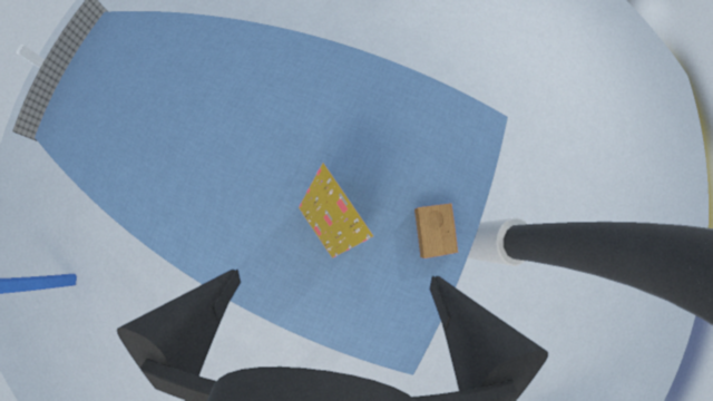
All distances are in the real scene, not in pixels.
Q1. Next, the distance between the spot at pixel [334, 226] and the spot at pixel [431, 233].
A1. ~6.4 inches

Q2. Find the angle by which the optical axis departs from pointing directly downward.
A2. ~8 deg

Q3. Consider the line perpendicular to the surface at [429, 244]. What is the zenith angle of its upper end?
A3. ~1 deg

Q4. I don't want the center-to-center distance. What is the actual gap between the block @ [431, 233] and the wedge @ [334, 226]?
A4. ~3.5 inches

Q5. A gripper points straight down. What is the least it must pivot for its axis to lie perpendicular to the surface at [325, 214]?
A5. ~66 deg

